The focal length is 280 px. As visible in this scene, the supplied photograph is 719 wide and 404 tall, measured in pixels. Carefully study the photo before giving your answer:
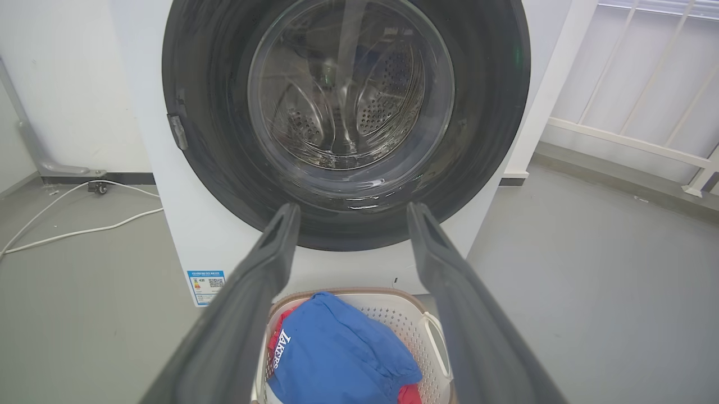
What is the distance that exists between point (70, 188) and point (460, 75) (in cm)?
131.8

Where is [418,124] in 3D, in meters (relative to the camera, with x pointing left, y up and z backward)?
(-0.106, 0.119, -0.475)

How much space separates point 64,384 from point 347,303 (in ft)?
1.779

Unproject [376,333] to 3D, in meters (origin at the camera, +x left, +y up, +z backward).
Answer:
(-0.033, -0.245, -0.482)

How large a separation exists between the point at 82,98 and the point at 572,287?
5.313 feet

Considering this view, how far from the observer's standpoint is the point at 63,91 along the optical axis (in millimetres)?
817

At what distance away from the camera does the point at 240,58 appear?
356 millimetres

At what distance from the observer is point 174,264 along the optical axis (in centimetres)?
72.1

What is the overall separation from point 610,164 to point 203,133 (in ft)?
6.634

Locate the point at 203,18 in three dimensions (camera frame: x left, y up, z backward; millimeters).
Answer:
(175, 200, -306)

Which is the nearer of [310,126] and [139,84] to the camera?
[139,84]

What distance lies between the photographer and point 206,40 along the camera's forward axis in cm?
32.1

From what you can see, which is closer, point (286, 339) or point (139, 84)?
point (139, 84)

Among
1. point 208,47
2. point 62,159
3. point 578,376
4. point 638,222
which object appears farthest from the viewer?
point 638,222

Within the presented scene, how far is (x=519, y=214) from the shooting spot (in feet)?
3.617

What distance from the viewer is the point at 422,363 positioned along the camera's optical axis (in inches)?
19.31

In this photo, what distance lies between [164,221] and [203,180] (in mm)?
616

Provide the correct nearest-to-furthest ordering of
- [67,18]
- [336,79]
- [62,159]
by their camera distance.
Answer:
[336,79] → [67,18] → [62,159]

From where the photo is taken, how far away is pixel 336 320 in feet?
1.591

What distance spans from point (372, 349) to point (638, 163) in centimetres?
189.7

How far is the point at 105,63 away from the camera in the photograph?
79.9 centimetres

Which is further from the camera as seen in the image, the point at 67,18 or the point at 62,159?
the point at 62,159

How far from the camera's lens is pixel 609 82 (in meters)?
1.409
